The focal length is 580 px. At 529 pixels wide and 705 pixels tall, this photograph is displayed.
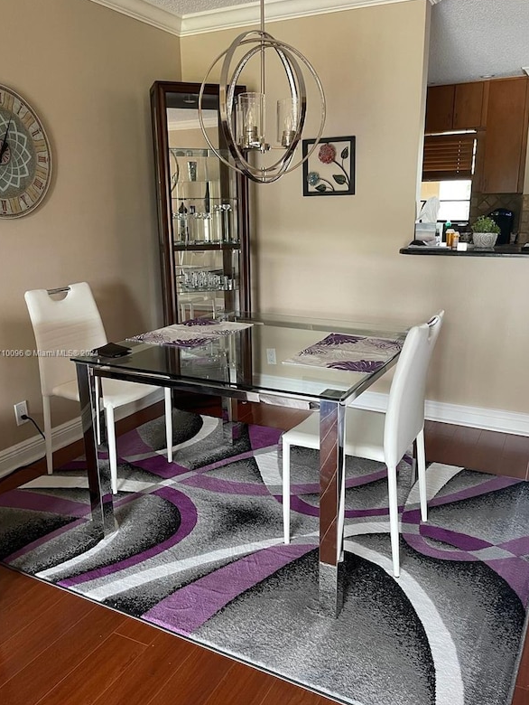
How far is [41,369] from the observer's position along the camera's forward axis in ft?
9.46

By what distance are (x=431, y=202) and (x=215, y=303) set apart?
160 centimetres

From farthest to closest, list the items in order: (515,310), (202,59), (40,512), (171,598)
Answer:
1. (202,59)
2. (515,310)
3. (40,512)
4. (171,598)

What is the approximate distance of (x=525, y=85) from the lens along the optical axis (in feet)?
17.4

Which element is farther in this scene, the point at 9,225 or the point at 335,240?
the point at 335,240

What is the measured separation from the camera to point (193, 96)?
368 centimetres

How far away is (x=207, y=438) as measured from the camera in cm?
339

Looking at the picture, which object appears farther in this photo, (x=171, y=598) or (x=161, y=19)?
(x=161, y=19)

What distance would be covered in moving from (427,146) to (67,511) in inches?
187

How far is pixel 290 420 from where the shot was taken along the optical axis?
12.0 feet

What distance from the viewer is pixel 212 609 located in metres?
1.98

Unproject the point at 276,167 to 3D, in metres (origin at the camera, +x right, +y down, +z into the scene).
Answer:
(0.05, -0.72, 2.26)

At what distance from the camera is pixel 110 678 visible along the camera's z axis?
5.59 ft

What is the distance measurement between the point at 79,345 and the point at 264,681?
1.99 meters

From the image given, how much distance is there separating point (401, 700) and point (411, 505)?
111cm

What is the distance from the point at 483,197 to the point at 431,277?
283 cm

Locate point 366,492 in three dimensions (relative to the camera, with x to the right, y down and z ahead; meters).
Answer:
(0.49, 0.67, 2.77)

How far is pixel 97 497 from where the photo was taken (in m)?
2.41

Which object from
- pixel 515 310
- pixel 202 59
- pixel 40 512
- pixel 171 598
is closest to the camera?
pixel 171 598

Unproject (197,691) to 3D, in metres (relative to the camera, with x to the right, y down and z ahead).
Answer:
(-0.19, 0.97, 1.65)

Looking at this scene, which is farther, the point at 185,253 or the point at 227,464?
the point at 185,253

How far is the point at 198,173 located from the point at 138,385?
1.66 meters

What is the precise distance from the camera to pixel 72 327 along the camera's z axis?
3.05m
